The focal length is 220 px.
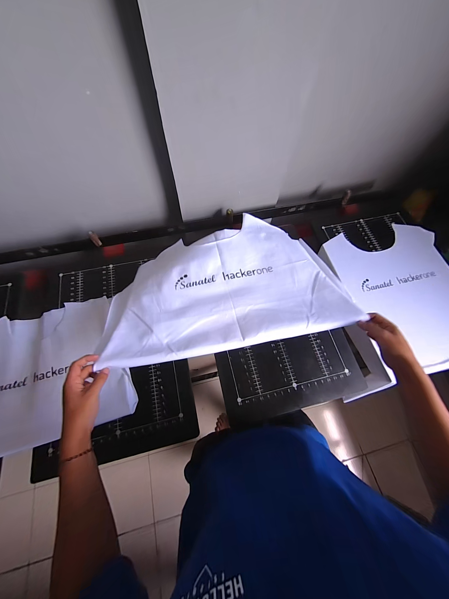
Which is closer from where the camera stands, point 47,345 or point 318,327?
point 318,327

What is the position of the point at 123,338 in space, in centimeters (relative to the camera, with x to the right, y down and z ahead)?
(-23.0, 8.8, 49.4)

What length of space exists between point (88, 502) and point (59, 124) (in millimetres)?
952

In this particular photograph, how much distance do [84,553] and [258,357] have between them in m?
0.487

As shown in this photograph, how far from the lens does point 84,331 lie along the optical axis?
652mm

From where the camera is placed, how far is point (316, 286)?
0.583 metres

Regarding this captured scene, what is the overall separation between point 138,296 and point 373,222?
0.948 meters

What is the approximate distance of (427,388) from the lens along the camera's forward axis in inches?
15.86

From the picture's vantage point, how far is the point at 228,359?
0.628 meters

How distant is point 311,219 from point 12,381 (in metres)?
1.123

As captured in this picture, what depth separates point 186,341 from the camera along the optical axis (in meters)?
0.493

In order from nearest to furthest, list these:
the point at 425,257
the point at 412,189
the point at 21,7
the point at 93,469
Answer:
the point at 93,469
the point at 21,7
the point at 425,257
the point at 412,189

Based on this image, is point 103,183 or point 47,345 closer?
point 47,345

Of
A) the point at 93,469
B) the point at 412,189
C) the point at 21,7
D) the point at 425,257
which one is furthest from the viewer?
the point at 412,189

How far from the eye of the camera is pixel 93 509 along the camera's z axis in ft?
1.163

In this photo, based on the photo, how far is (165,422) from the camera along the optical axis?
569mm

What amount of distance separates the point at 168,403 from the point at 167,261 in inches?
16.06

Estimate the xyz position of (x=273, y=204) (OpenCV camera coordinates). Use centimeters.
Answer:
(19.5, -37.6, 86.5)

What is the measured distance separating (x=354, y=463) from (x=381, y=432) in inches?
12.03

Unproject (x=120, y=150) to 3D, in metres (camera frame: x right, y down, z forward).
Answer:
(-0.362, -0.516, 0.752)

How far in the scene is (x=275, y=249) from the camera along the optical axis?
0.656 metres

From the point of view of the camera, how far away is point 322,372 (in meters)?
0.630

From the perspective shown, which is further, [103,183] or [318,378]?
[103,183]
